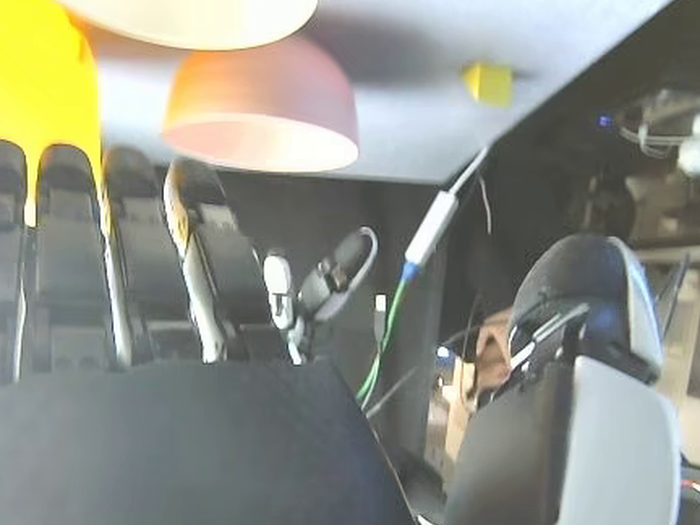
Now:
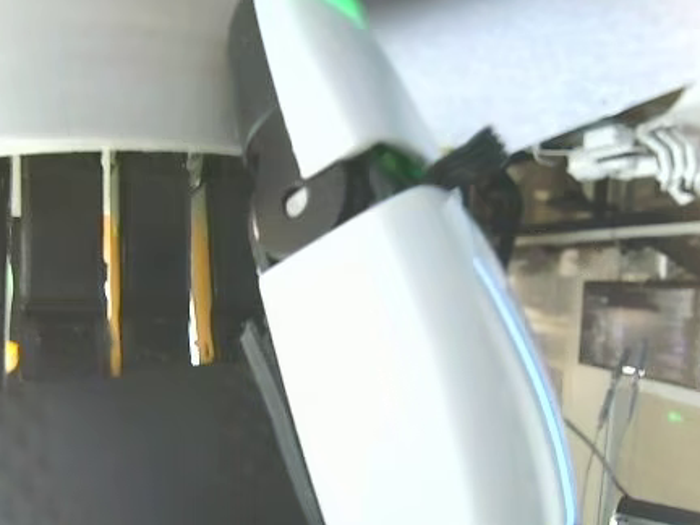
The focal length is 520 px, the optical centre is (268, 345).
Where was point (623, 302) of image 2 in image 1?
out of view
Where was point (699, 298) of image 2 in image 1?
out of view
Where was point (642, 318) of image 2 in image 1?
out of view
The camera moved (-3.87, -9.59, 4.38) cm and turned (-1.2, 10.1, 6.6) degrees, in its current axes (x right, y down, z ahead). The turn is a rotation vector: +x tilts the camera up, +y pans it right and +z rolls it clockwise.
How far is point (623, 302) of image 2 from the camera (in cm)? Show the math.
In image 1: out of view, so can't triangulate
Estimated depth: about 198.7 cm
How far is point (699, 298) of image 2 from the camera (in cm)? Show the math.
In image 1: out of view, so can't triangulate
Estimated depth: about 158.9 cm
